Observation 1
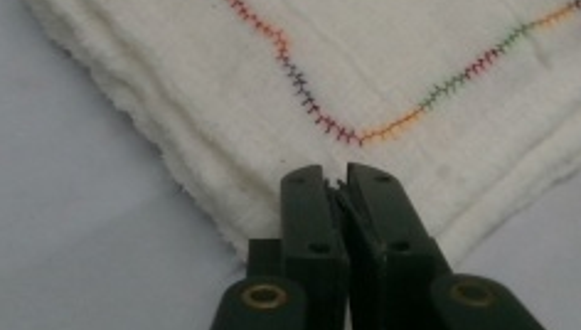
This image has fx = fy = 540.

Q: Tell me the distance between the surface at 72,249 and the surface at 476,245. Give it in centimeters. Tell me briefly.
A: Roughly 8.6 cm.
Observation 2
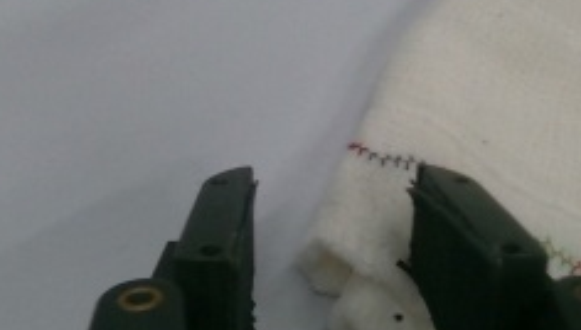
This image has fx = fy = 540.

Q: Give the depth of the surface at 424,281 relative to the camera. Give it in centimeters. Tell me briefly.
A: Maybe 8.8 cm.
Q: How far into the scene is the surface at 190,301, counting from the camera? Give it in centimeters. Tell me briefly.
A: 7.2 cm.
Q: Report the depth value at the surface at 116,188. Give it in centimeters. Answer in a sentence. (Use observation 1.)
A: It's roughly 11.7 cm from the lens.
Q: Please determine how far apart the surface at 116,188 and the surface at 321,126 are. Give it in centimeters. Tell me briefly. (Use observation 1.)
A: ~4.7 cm
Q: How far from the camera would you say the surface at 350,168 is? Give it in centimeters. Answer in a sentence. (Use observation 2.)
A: It's 10.0 cm away.
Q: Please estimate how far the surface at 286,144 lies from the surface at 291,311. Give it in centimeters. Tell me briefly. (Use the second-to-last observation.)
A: Close to 5.0 cm.
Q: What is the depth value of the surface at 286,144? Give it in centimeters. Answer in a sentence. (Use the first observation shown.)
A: I'd estimate 11.0 cm.
